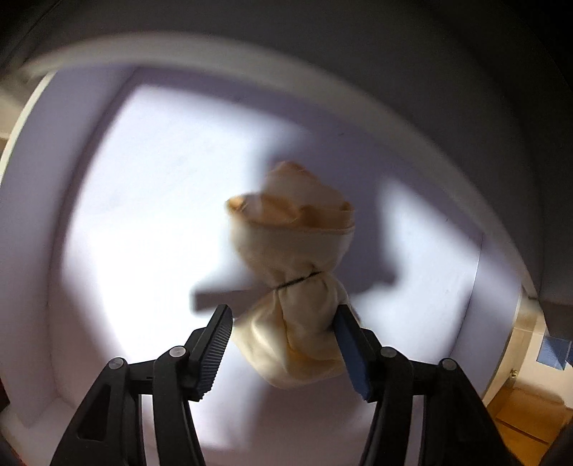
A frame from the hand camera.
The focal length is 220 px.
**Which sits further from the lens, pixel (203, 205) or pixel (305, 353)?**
Pixel (203, 205)

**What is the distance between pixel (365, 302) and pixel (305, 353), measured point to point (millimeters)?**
Approx. 61 millimeters

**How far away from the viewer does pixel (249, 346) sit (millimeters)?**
Approx. 108 millimeters

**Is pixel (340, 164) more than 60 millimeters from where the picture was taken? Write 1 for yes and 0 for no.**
1

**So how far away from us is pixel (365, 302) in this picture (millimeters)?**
Approx. 139 millimeters

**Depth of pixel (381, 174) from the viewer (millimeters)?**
Approx. 139 millimeters

